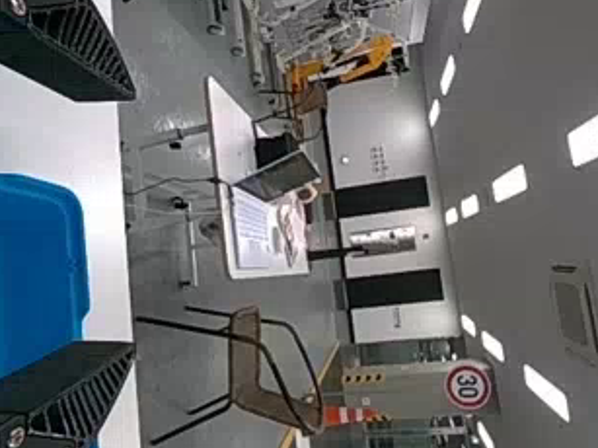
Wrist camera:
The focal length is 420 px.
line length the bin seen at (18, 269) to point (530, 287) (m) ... 5.31
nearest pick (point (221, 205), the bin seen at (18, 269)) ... bin seen at (18, 269)
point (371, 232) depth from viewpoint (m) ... 8.41
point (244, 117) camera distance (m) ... 1.52
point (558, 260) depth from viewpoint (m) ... 4.04
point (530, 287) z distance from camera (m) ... 4.80
